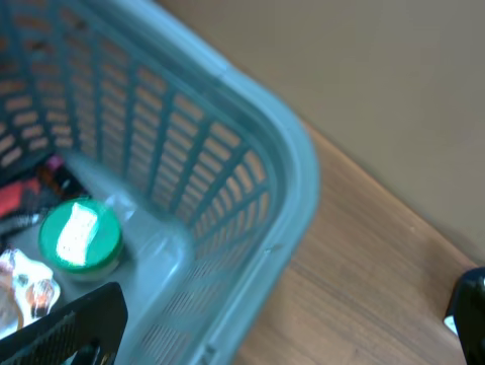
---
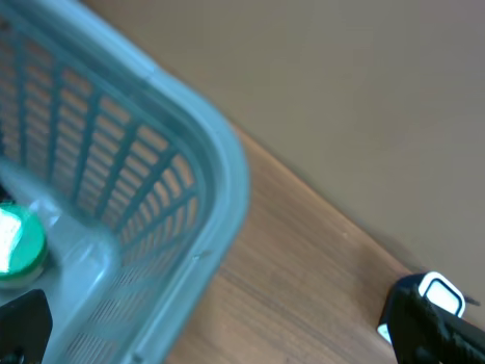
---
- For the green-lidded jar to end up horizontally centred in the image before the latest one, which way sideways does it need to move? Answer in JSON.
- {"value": "right"}
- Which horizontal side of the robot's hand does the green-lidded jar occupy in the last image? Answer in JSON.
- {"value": "left"}
